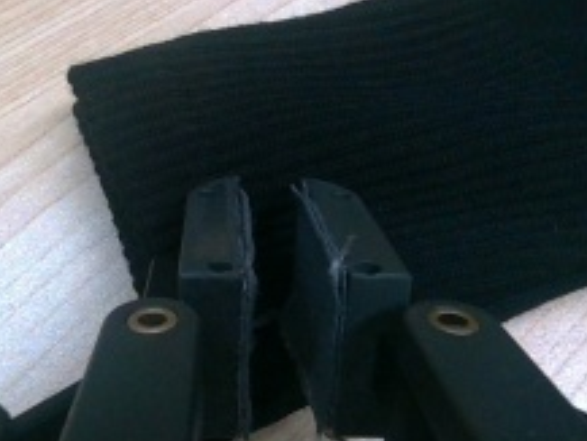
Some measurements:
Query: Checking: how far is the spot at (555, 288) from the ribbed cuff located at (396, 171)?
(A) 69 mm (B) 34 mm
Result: B
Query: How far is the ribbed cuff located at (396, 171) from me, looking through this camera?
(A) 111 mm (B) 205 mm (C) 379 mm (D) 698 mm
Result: A
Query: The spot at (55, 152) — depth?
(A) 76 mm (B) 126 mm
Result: B
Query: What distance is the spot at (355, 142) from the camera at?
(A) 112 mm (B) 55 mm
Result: A
